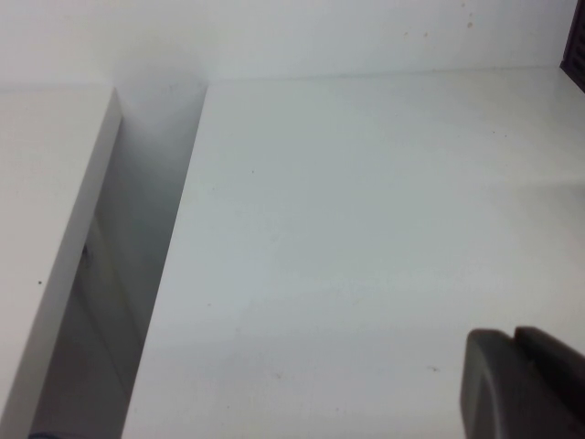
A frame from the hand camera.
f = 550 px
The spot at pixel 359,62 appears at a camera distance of 59 centimetres.
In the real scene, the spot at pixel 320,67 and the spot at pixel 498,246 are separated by 30 centimetres, point to point.
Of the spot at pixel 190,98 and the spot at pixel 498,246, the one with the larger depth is the spot at pixel 190,98.
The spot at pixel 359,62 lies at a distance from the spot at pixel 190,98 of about 19 centimetres.
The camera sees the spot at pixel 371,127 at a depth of 52 centimetres.
